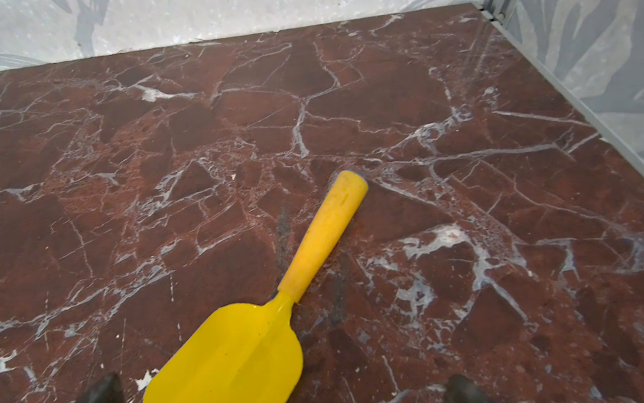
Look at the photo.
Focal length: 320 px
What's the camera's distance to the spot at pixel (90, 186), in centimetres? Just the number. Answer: 27.8
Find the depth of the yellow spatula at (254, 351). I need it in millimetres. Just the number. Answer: 201
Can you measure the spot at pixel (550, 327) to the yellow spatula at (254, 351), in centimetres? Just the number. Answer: 19.1
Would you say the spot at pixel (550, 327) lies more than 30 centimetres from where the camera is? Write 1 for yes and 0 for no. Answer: 0
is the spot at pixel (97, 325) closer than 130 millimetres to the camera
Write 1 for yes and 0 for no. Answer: 0
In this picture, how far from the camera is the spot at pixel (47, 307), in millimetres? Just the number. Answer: 214
